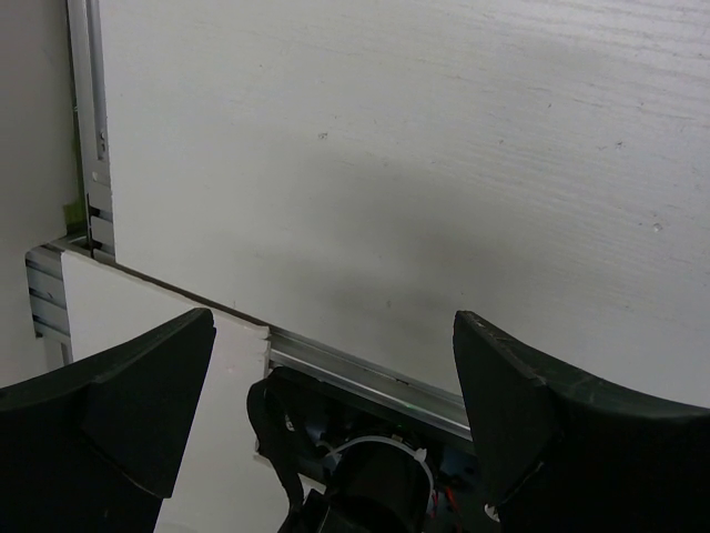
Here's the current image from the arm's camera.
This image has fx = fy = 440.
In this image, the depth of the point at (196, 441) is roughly 15.0 inches.
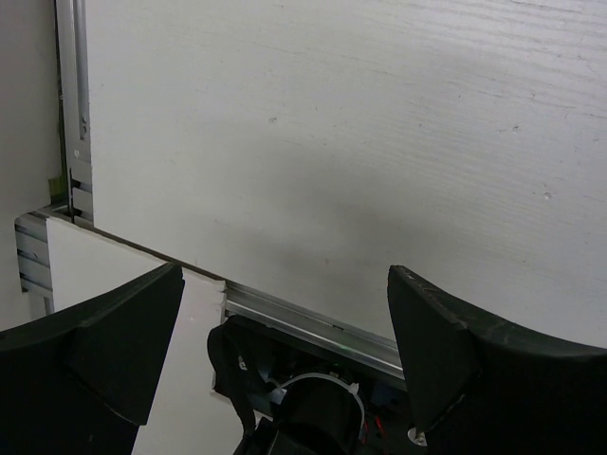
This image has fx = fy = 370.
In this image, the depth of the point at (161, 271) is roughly 5.1 inches.
